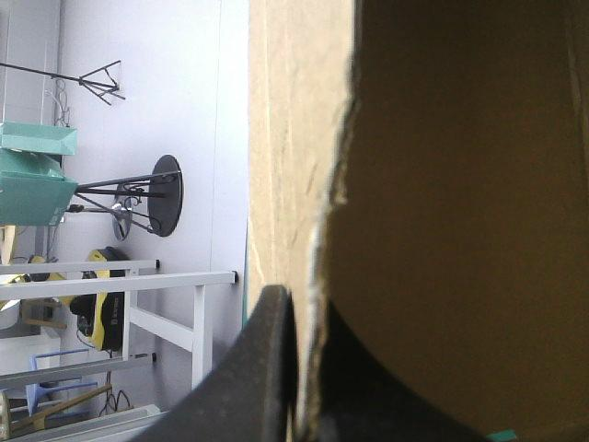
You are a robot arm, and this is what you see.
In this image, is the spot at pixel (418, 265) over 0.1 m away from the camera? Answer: yes
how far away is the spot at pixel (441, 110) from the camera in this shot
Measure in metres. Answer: about 0.215 m
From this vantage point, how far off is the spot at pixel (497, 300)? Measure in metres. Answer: about 0.211 m
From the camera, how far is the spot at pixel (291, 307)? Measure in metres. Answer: about 0.103 m
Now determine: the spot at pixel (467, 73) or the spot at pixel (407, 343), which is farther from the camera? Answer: the spot at pixel (467, 73)
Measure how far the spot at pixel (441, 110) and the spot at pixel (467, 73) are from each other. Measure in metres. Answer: about 0.026 m
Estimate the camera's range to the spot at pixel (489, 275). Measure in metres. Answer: about 0.212 m
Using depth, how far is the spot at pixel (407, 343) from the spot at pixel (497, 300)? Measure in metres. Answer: about 0.051 m
